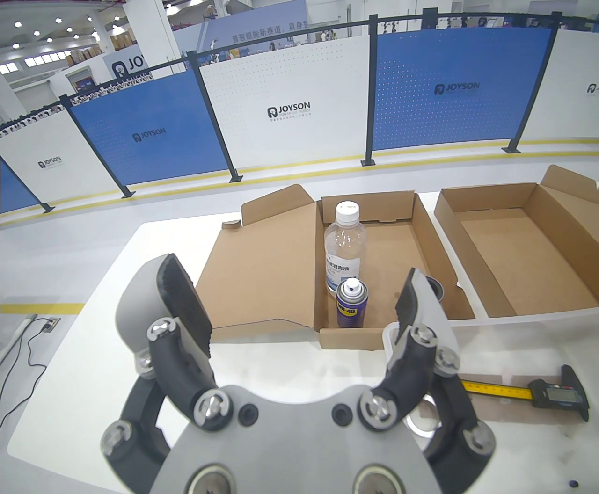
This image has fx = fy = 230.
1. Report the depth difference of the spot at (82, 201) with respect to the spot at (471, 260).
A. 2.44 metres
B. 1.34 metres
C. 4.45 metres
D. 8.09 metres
A
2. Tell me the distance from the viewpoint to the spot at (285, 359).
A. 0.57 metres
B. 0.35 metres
B
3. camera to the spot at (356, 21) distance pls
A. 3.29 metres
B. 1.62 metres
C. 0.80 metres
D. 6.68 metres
B
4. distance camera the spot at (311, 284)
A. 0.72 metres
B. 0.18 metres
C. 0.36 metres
C
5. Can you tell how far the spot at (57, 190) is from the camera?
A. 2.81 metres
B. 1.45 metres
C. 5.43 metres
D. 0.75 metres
A
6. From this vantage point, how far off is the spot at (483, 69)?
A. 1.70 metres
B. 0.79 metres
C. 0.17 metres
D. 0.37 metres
A
